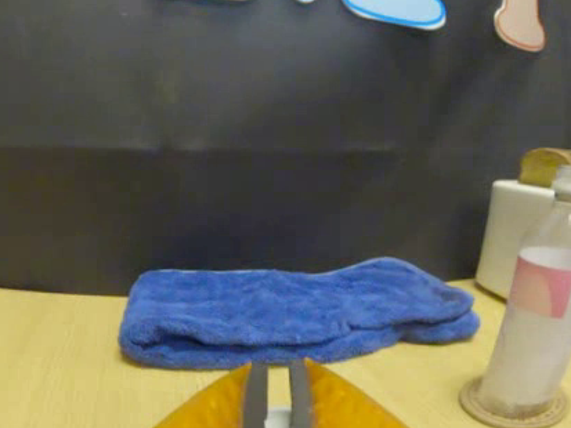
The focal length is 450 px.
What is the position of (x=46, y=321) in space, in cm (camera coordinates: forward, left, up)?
(38.7, 23.8, -12.9)

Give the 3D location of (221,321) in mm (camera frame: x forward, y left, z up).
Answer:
(377, 55, -108)

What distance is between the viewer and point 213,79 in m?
0.451

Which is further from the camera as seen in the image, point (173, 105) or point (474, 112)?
point (474, 112)

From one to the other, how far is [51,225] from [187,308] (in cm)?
18.4

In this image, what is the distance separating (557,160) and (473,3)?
295 millimetres

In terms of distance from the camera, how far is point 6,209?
412mm

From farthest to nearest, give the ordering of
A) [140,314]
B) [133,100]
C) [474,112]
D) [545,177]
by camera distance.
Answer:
[474,112] → [545,177] → [133,100] → [140,314]

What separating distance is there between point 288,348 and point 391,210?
0.272 metres

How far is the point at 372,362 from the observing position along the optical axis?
0.376 m

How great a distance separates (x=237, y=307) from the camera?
41.3 centimetres

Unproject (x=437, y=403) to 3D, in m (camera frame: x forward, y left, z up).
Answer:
(0.301, -0.118, -0.170)

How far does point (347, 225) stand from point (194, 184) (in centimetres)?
19.9

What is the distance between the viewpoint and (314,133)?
50.2 centimetres

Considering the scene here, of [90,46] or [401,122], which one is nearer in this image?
[90,46]

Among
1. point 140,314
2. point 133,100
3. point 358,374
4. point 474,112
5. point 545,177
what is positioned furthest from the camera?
point 474,112

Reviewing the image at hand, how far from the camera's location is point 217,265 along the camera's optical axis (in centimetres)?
50.6

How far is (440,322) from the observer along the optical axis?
417mm

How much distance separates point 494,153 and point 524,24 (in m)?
0.260

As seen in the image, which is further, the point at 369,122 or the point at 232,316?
the point at 369,122

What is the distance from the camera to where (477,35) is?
0.550 m

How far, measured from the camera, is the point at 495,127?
1.940 ft

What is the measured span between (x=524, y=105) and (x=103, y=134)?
607 mm
